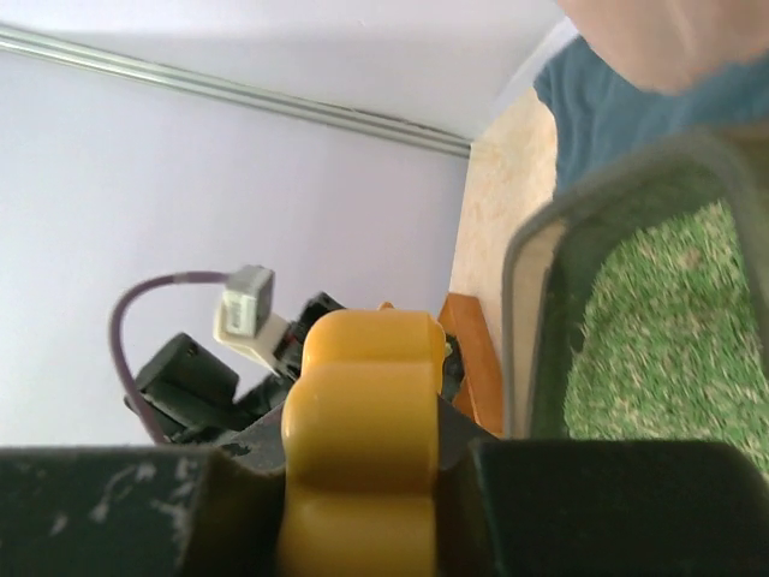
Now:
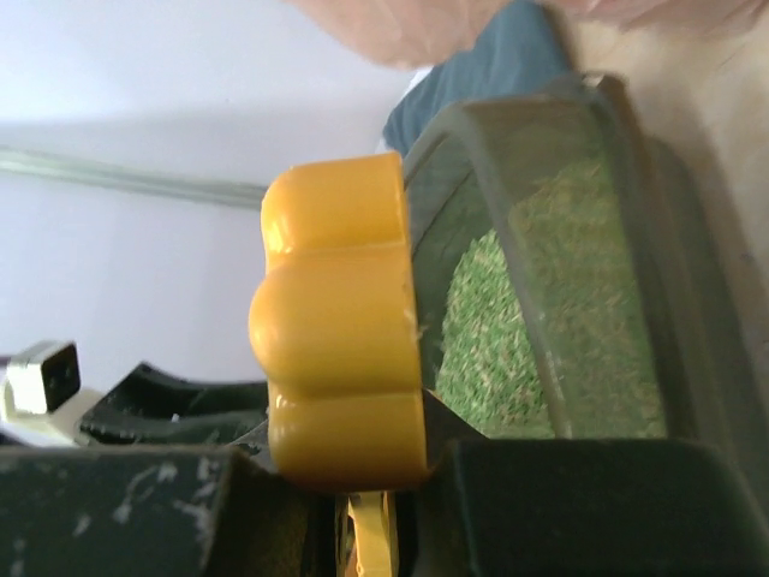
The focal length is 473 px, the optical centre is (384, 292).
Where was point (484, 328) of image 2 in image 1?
[645, 331]
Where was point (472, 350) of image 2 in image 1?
[624, 348]
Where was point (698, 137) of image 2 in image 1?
out of view
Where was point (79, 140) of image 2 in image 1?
[206, 53]
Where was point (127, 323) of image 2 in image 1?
[242, 240]
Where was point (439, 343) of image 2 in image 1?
[579, 325]
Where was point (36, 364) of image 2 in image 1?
[215, 310]
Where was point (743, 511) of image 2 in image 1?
on the gripper
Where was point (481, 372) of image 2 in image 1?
[632, 372]
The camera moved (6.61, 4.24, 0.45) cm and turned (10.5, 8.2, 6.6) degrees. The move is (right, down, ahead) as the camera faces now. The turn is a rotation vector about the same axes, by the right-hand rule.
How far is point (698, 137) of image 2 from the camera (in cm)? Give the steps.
Match in image 1: out of view, so can't triangulate
Estimated depth ≈ 21.6 cm
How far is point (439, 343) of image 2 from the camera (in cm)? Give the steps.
Match in image 1: (579, 325)
Lens distortion: small
Without the rotation = (579, 325) rotated by (-10.5, -8.2, -6.6) degrees = (515, 392)
Disparity in x = 515 − 439 = 76 px
Pixels from centre = 515 − 384 = 131 px
Depth = (focal length × move right − pixels from centre × move ahead) / disparity = (473 × 6.61 − 131 × 0.45) / 76 = (3126.53 − 58.95) / 76 = 3067.58 / 76 = 40.4 cm
